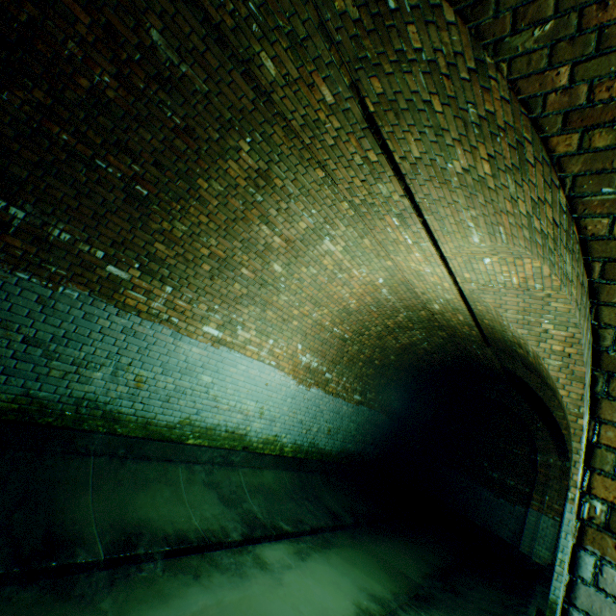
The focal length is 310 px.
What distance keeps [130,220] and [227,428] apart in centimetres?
378

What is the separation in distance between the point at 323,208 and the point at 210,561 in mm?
4755

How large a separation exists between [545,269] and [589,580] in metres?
3.75

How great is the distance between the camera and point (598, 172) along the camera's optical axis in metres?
1.32

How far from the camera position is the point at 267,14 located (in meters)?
2.29

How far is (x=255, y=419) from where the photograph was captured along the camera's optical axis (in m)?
6.01

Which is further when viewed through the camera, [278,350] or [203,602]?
[278,350]

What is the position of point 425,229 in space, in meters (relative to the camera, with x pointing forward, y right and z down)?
(4.00, 1.53, -1.02)

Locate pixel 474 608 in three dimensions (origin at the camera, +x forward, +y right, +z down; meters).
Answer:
(4.92, 2.65, 4.80)

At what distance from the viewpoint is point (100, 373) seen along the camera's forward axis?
157 inches

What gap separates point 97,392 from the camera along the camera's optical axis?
157 inches

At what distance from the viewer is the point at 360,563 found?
17.0 feet

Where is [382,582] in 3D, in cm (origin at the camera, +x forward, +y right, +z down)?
(489, 119, 437)

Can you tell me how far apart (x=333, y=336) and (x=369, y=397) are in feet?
9.82

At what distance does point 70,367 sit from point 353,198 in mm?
4080

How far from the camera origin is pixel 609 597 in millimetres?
1024

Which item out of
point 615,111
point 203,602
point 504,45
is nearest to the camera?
point 615,111

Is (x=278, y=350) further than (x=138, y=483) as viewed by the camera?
Yes

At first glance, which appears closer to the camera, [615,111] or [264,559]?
[615,111]

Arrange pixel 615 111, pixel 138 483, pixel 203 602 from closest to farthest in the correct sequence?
pixel 615 111 < pixel 203 602 < pixel 138 483

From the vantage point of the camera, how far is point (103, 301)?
12.7 ft

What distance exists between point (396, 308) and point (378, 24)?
17.7 ft

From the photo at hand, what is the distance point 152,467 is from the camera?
14.4 feet
